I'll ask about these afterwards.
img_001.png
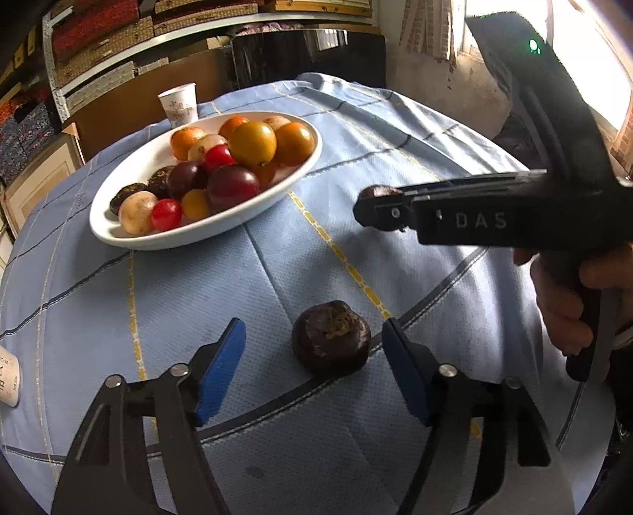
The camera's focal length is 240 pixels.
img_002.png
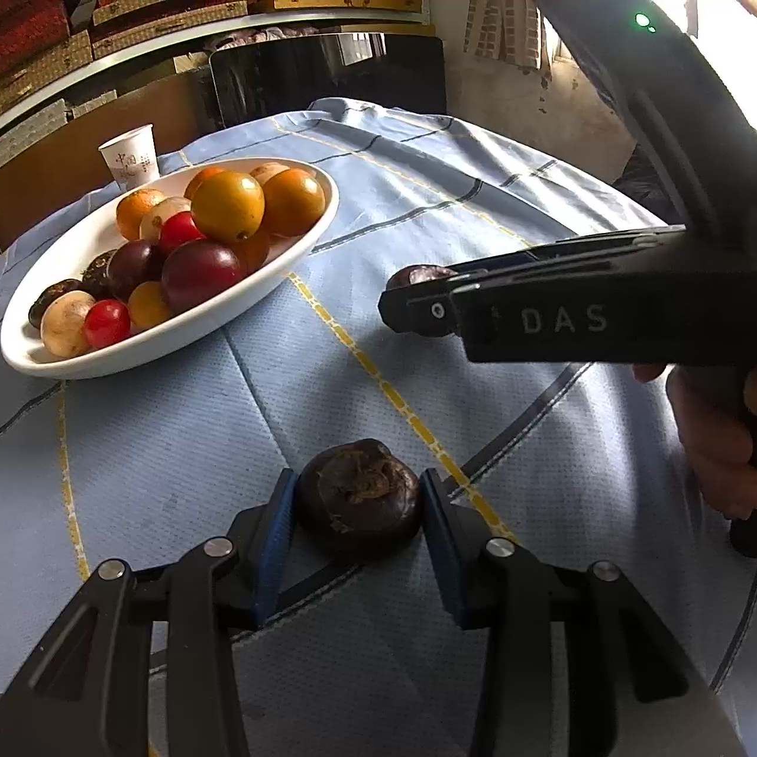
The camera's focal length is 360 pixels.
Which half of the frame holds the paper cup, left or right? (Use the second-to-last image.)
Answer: left
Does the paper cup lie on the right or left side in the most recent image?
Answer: left
